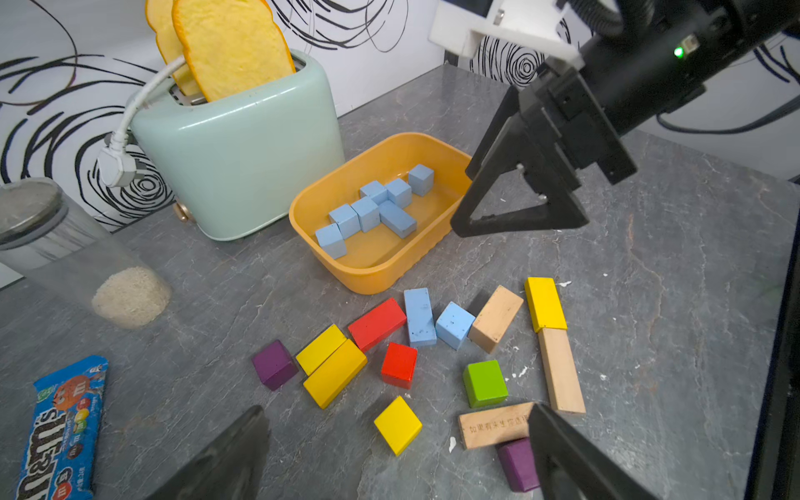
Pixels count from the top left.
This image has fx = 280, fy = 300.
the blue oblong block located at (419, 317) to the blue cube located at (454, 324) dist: 4 cm
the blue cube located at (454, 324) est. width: 3 cm
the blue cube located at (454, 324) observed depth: 29 cm
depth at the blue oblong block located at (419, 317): 31 cm
